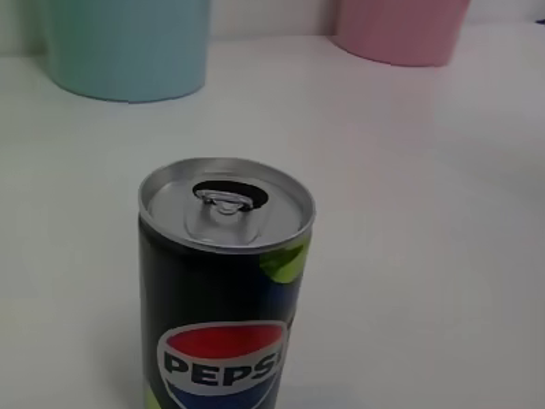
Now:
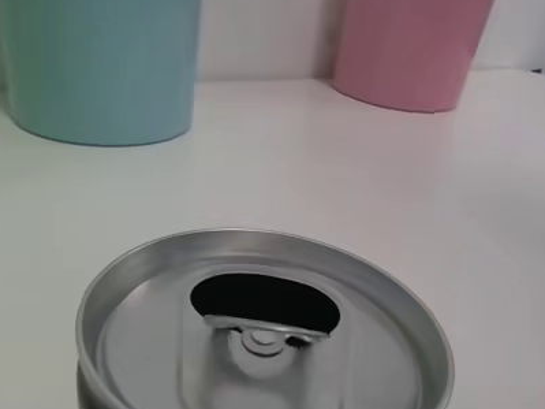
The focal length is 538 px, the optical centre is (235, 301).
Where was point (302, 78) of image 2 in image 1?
[308, 35]
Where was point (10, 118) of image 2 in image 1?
[50, 78]
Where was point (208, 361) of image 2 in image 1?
[199, 216]
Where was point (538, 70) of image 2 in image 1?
[542, 21]
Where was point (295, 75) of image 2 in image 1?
[302, 32]
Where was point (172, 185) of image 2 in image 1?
[188, 135]
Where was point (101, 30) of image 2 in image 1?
[128, 3]
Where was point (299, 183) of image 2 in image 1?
[295, 133]
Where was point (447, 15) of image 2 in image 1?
out of view
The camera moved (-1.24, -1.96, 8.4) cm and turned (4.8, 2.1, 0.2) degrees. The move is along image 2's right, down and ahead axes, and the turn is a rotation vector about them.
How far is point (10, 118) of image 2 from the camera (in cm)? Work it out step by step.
Match in image 1: (50, 78)
Lens distortion: small
Corrected for the turn = (50, 78) rotated by (-4.8, -2.1, -0.2) degrees = (33, 127)
Shift in x = 33 − 10 = 23 px
Pixels from centre = 33 − 235 = -202 px
Depth = (focal length × move right − pixels from centre × move ahead) / shift = (538 × (-1.24) − (-202) × 8.4) / 23 = (-667.12 − (-1696.8)) / 23 = 1029.68 / 23 = 44.8 cm
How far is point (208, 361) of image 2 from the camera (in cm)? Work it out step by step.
Match in image 1: (199, 216)
Lens distortion: small
Corrected for the turn = (199, 216) rotated by (-4.8, -2.1, -0.2) degrees = (179, 262)
Shift in y = 262 − 361 = -99 px
Pixels from centre = 262 − 301 = -39 px
Depth = (focal length × move down − pixels from centre × move ahead) / shift = (538 × (-1.96) − (-39) × 8.4) / (-99) = (-1054.48 − (-327.6)) / (-99) = -726.88 / (-99) = 7.3 cm
